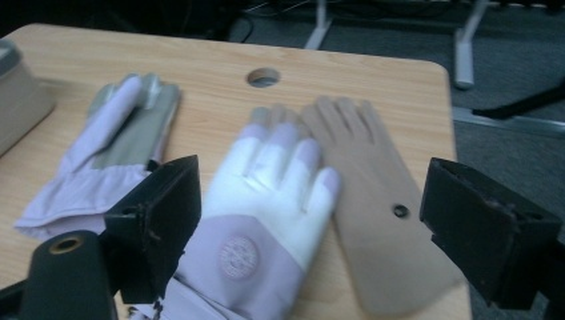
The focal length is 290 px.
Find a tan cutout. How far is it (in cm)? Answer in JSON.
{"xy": [380, 220], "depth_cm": 25.2}
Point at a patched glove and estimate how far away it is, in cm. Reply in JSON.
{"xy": [267, 200], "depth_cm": 23.2}
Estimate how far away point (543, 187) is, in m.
0.945
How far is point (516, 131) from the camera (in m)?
1.098
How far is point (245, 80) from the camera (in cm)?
41.8
